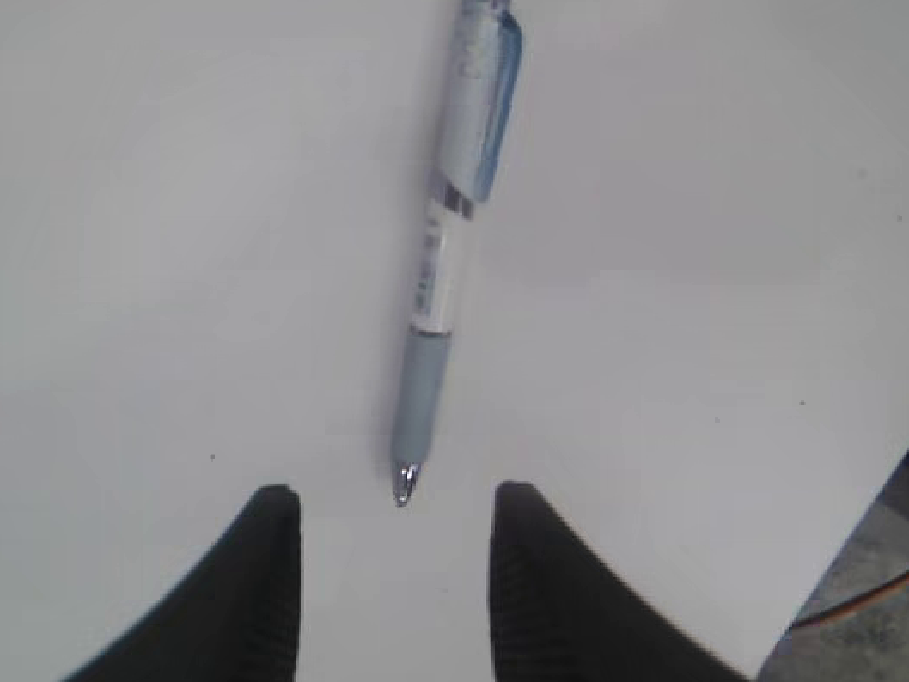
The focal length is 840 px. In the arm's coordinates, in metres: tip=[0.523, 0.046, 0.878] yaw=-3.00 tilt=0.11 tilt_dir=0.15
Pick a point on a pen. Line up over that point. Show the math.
Pen: at (485, 59)
Spot straight below the gripper: (437, 299)
Error right in the picture ≈ 0.009 m
Error up in the picture ≈ 0.059 m
Picture right, in the arm's axes = (cos(yaw), sin(yaw)) = (cos(-3.00), sin(-3.00)) = (-0.990, -0.141)
Picture up, in the arm's axes = (-sin(yaw), cos(yaw)) = (0.141, -0.990)
Move = error right * picture right + error up * picture up = 0.009 * (-0.990, -0.141) + 0.059 * (0.141, -0.990) = (-0.001, -0.060) m
Goal = tip + move = (0.523, 0.046) + (-0.001, -0.060) = (0.522, -0.014) m
Length of the move = sqrt((-0.001)^2 + (-0.060)^2) = 0.060 m
Lined up already (within 0.02 m)? 0.060 >= 0.02, so no
